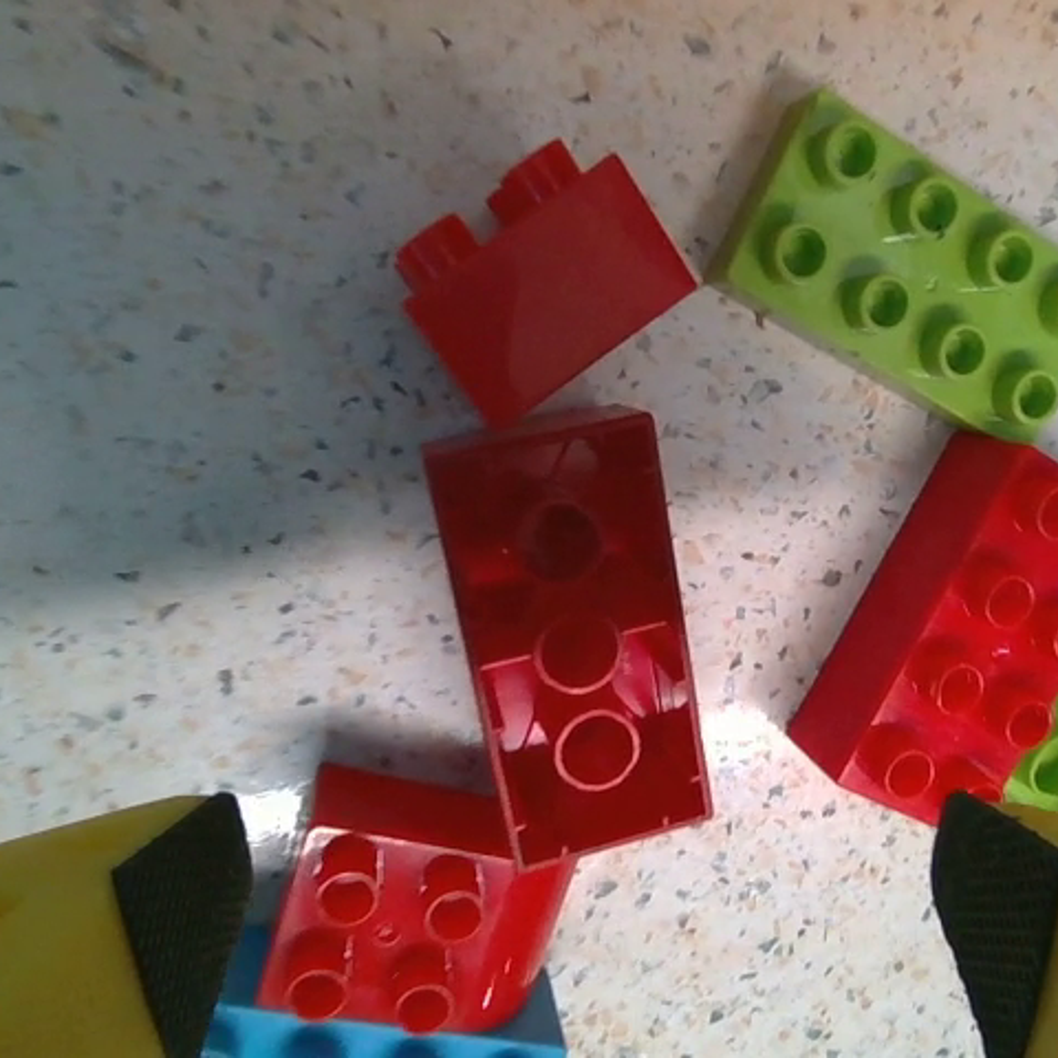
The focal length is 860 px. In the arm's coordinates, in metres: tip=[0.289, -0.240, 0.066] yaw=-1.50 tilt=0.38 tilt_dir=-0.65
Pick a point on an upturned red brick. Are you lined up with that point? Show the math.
Upturned red brick: at (569, 640)
Going straight down, the gripper lands at: (533, 719)
Offset right in the picture ≈ 0.005 m
Offset up in the picture ≈ 0.012 m
Picture right, in the arm's axes = (cos(yaw), sin(yaw)) = (cos(-1.50), sin(-1.50)) = (0.071, -0.997)
Picture up, in the arm's axes = (-sin(yaw), cos(yaw)) = (0.997, 0.071)
Move = offset right * picture right + offset up * picture up = 0.005 * (0.071, -0.997) + 0.012 * (0.997, 0.071) = (0.012, -0.004) m
Goal = tip + move = (0.289, -0.240) + (0.012, -0.004) = (0.301, -0.244) m
Length of the move = sqrt(0.012^2 + (-0.004)^2) = 0.013 m
Lined up (within 0.02 m)? 0.013 < 0.02, so yes
